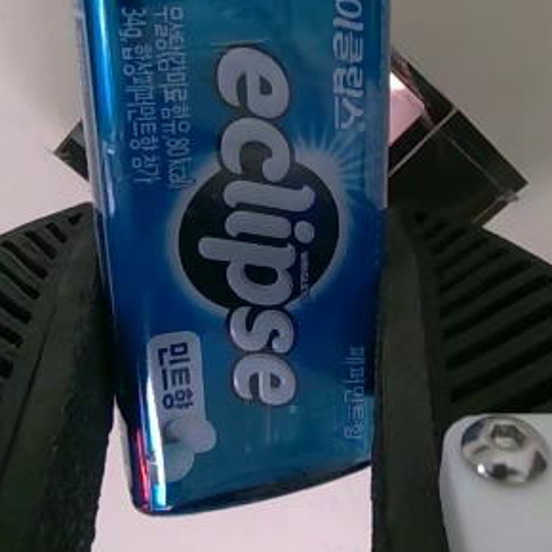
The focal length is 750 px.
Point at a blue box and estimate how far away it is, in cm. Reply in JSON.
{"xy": [236, 71], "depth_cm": 9.1}
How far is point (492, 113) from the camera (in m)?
0.138
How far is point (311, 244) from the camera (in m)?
0.098
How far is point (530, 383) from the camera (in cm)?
7.7
